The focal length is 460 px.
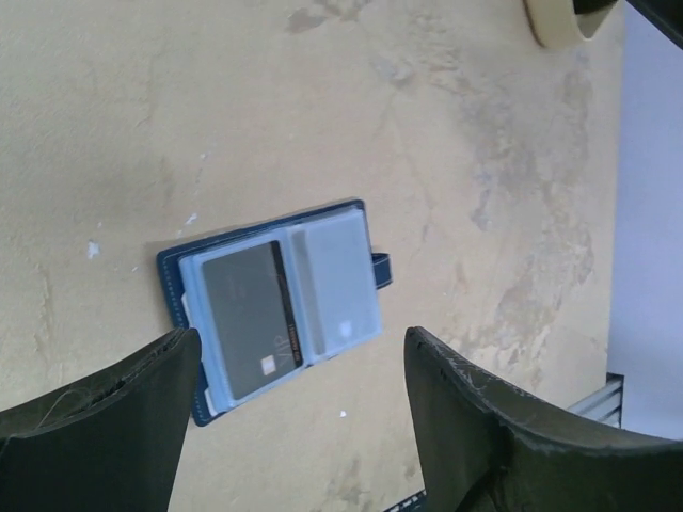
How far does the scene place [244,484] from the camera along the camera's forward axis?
0.29m

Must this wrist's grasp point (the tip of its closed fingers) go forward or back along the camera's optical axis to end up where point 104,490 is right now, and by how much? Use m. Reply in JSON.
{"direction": "back", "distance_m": 0.066}

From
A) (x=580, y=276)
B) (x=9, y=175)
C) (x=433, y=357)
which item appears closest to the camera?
(x=433, y=357)

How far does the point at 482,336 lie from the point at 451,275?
0.09m

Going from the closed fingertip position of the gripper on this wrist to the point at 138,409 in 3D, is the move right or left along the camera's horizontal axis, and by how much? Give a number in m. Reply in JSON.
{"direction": "left", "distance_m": 0.030}

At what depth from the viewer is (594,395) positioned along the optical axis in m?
0.67

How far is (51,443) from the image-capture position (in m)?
0.07

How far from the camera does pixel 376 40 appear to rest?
0.34 metres

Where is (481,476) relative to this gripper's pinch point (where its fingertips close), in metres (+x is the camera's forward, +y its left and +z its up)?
(-0.068, -0.038, -0.012)

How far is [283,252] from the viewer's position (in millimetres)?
284

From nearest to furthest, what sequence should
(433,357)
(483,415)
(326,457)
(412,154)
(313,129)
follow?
(483,415)
(433,357)
(313,129)
(326,457)
(412,154)

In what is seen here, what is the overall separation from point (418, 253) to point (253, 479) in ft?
0.70

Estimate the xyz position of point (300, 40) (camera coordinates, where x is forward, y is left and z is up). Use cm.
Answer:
(29.7, 2.7, 14.0)

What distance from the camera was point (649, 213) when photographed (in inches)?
26.12

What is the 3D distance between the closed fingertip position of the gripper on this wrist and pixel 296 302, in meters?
0.15

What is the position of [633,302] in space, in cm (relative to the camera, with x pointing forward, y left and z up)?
(68.5, -42.9, -6.9)

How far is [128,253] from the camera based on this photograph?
0.765ft

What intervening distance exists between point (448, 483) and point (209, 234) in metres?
0.20

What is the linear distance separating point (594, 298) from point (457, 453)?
643mm

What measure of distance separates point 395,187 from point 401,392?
0.17 meters

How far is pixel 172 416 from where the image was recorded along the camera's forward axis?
0.12 metres

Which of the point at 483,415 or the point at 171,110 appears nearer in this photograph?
the point at 483,415

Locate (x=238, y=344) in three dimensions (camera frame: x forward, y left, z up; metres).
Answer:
(0.266, 0.061, -0.052)

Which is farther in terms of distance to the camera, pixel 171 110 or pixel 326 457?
pixel 326 457

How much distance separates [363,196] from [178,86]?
0.491ft

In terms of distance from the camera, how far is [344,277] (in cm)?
31.7

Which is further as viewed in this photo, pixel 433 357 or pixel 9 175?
pixel 9 175
